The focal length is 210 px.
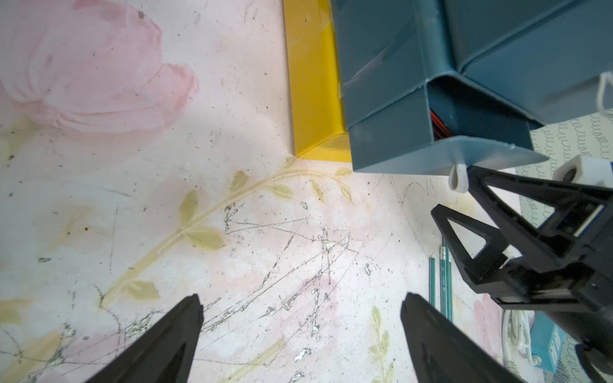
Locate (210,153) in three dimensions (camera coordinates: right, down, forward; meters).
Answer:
(-0.079, -0.027, 0.186)

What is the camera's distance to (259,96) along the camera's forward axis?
219 mm

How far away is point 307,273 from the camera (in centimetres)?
21.6

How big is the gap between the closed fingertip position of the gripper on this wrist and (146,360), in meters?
0.06

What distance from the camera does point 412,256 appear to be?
304mm

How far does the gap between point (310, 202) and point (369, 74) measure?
5.03 inches

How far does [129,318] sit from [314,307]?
0.15 m

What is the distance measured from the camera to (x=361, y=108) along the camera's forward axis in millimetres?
152

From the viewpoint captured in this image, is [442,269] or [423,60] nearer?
[423,60]

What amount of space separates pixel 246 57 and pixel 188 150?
0.11m

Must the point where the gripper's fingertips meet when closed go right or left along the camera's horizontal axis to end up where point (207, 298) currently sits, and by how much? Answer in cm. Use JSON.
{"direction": "left", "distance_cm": 7.4}

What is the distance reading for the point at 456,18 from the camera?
0.10 meters

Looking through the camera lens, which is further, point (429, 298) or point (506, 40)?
point (429, 298)

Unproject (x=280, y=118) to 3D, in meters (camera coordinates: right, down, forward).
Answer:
(-0.023, -0.067, 0.228)

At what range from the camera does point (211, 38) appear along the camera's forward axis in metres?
0.20

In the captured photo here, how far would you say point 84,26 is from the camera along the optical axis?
15.5 cm

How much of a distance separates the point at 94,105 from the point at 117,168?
0.04 m

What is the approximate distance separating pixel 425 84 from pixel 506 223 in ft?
0.39

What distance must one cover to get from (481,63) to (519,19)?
1.8cm

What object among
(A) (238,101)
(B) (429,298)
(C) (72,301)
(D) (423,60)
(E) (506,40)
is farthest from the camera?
(B) (429,298)

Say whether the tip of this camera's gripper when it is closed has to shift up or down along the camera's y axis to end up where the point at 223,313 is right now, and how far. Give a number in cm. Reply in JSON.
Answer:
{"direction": "down", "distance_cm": 4.5}

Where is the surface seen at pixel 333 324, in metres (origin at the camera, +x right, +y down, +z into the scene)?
(0.032, 0.133, 0.222)

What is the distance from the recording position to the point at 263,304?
189mm

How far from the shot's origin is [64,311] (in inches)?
5.03

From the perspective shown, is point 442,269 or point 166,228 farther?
point 442,269

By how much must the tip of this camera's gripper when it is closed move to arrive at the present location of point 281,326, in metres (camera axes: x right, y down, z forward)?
(-0.019, 0.067, 0.098)

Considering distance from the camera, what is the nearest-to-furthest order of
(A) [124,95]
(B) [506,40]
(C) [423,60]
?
(B) [506,40], (C) [423,60], (A) [124,95]
